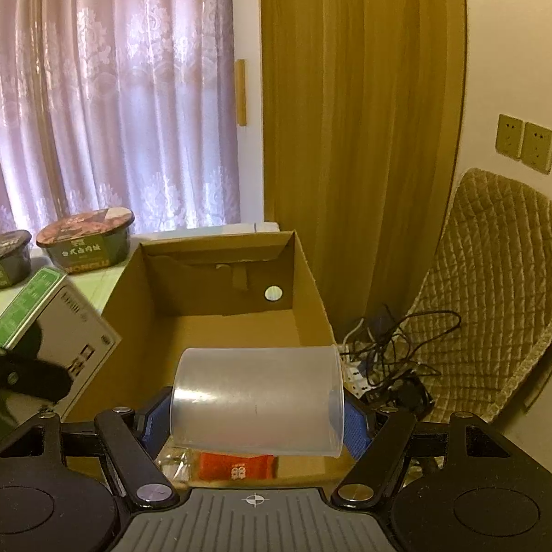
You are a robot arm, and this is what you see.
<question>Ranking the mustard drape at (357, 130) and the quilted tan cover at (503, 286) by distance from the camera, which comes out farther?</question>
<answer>the mustard drape</answer>
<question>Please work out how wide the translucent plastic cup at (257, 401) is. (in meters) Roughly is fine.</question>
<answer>0.04 meters</answer>
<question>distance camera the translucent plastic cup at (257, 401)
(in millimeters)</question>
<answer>123 millimeters</answer>
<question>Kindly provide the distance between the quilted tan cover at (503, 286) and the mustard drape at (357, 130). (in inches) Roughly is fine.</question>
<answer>18 inches</answer>
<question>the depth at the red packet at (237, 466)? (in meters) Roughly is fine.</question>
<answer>0.31 meters</answer>
